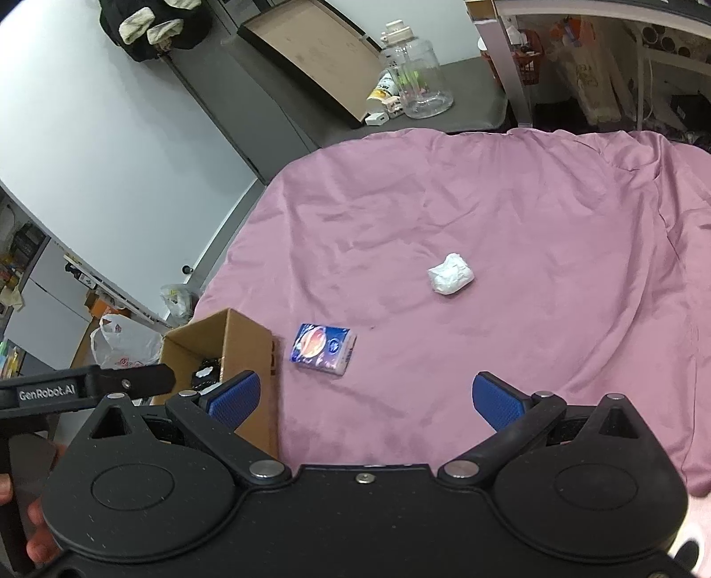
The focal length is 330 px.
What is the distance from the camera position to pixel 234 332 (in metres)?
0.36

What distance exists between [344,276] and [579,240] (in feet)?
0.99

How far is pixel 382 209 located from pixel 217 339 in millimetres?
305

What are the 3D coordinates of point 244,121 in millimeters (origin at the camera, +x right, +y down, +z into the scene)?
(-580, -827, 1363)

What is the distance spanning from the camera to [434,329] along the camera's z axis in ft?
1.12

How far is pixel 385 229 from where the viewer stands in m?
0.46

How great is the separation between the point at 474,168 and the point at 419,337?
10.52 inches

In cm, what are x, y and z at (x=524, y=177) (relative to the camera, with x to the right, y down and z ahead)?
(21.2, -15.5, 38.7)

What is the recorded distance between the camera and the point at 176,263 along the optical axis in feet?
4.56

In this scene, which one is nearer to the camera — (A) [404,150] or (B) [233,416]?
(B) [233,416]

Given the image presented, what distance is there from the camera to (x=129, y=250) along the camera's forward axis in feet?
3.85

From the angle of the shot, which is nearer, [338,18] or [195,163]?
[338,18]

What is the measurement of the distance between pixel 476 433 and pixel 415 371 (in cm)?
9.2

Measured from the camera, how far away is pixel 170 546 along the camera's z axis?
32 millimetres

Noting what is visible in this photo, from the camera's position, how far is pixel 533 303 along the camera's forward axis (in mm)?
305

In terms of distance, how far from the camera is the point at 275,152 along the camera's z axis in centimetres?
149.2

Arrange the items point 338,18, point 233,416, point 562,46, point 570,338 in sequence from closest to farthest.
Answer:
point 233,416
point 570,338
point 562,46
point 338,18

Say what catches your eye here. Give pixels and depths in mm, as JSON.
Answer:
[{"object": "white wad", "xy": [450, 274], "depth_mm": 339}, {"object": "box", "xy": [249, 343], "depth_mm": 369}, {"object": "tissue pack", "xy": [323, 349], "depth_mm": 373}]
